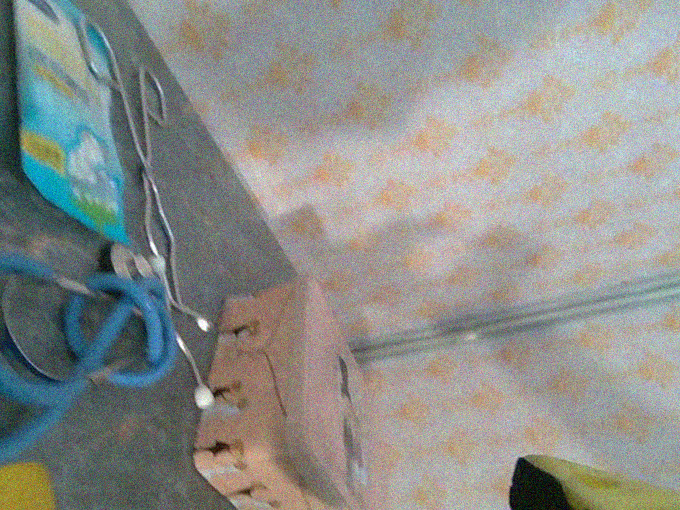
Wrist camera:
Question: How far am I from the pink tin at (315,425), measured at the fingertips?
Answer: 249 mm

